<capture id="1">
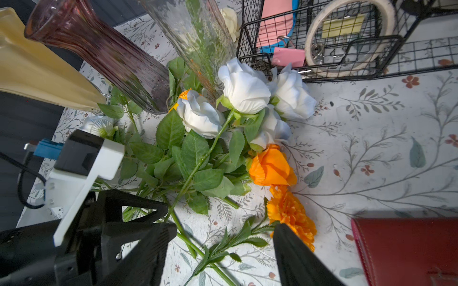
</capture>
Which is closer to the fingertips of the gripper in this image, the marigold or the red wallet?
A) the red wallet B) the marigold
B)
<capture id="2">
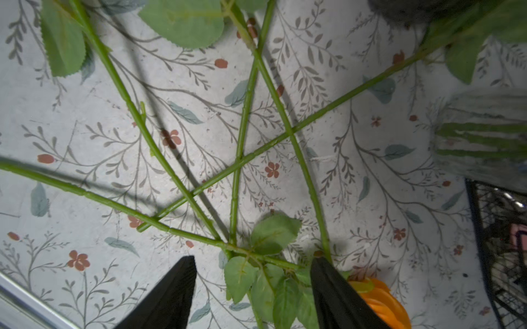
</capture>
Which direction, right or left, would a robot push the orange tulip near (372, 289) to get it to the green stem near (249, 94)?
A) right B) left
B)
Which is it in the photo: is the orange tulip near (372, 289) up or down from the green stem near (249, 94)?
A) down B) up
A)
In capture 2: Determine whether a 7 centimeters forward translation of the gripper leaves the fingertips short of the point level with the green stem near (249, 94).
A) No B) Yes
B)
